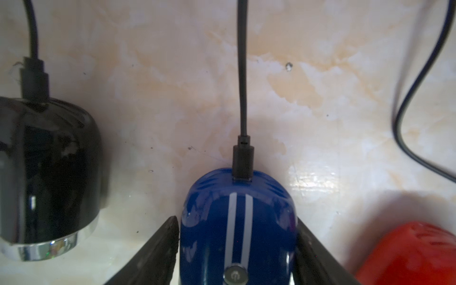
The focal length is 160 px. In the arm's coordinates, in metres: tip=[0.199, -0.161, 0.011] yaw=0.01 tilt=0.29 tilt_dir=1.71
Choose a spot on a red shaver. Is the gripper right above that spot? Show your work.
Red shaver: at (409, 254)
Going straight down, the gripper lands at: (229, 227)
Gap right in the picture ≈ 0.088 m
Gap up in the picture ≈ 0.000 m
Picture right, in the arm's axes = (cos(yaw), sin(yaw)) = (cos(0.01), sin(0.01)) = (1.000, 0.010)
Picture up, in the arm's axes = (-sin(yaw), cos(yaw)) = (-0.010, 1.000)
Move = gap right × picture right + gap up × picture up = 0.088 × (1.000, 0.010) + 0.000 × (-0.010, 1.000) = (0.088, 0.001) m
Target = tip + move = (0.199, -0.161) + (0.088, 0.001) = (0.287, -0.160) m
Length of the move = √(0.088² + 0.001²) = 0.088 m
Lined up (within 0.02 m)? 0.088 ≥ 0.02, so no
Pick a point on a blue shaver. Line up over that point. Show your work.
Blue shaver: at (209, 237)
Going straight down, the gripper lands at: (229, 227)
Gap right in the picture ≈ -0.007 m
Gap up in the picture ≈ 0.017 m (measured in the arm's xy plane; from this camera angle, the point appears below the landing spot)
Picture right, in the arm's axes = (cos(yaw), sin(yaw)) = (cos(0.01), sin(0.01)) = (1.000, 0.010)
Picture up, in the arm's axes = (-sin(yaw), cos(yaw)) = (-0.010, 1.000)
Move = gap right × picture right + gap up × picture up = -0.007 × (1.000, 0.010) + 0.017 × (-0.010, 1.000) = (-0.007, 0.017) m
Target = tip + move = (0.199, -0.161) + (-0.007, 0.017) = (0.192, -0.144) m
Length of the move = √((-0.007)² + 0.017²) = 0.018 m
Lined up to begin with (within 0.02 m)? 0.018 < 0.02, so yes
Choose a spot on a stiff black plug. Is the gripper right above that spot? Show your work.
Stiff black plug: at (243, 160)
Going straight down, the gripper lands at: (229, 227)
Gap right in the picture ≈ 0.007 m
Gap up in the picture ≈ 0.044 m
Picture right, in the arm's axes = (cos(yaw), sin(yaw)) = (cos(0.01), sin(0.01)) = (1.000, 0.010)
Picture up, in the arm's axes = (-sin(yaw), cos(yaw)) = (-0.010, 1.000)
Move = gap right × picture right + gap up × picture up = 0.007 × (1.000, 0.010) + 0.044 × (-0.010, 1.000) = (0.007, 0.044) m
Target = tip + move = (0.199, -0.161) + (0.007, 0.044) = (0.206, -0.117) m
Length of the move = √(0.007² + 0.044²) = 0.045 m
Lined up (within 0.02 m)? 0.045 ≥ 0.02, so no
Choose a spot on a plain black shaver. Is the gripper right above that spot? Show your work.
Plain black shaver: at (47, 172)
Going straight down, the gripper lands at: (229, 227)
Gap right in the picture ≈ -0.077 m
Gap up in the picture ≈ 0.042 m
Picture right, in the arm's axes = (cos(yaw), sin(yaw)) = (cos(0.01), sin(0.01)) = (1.000, 0.010)
Picture up, in the arm's axes = (-sin(yaw), cos(yaw)) = (-0.010, 1.000)
Move = gap right × picture right + gap up × picture up = -0.077 × (1.000, 0.010) + 0.042 × (-0.010, 1.000) = (-0.077, 0.041) m
Target = tip + move = (0.199, -0.161) + (-0.077, 0.041) = (0.122, -0.120) m
Length of the move = √((-0.077)² + 0.041²) = 0.087 m
Lined up (within 0.02 m)? 0.087 ≥ 0.02, so no
